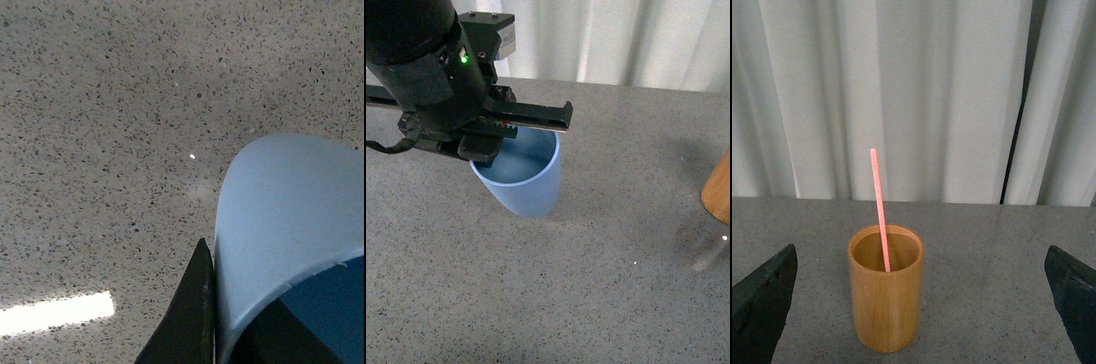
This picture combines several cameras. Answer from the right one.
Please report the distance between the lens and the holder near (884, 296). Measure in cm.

Roughly 30.2 cm.

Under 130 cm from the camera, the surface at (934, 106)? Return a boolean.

True

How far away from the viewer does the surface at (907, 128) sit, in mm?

About 577 mm from the camera.

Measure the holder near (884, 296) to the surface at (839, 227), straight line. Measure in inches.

11.1 in or so.

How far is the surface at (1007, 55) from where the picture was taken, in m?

That's 0.501 m.

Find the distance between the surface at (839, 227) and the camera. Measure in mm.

560 mm, roughly.

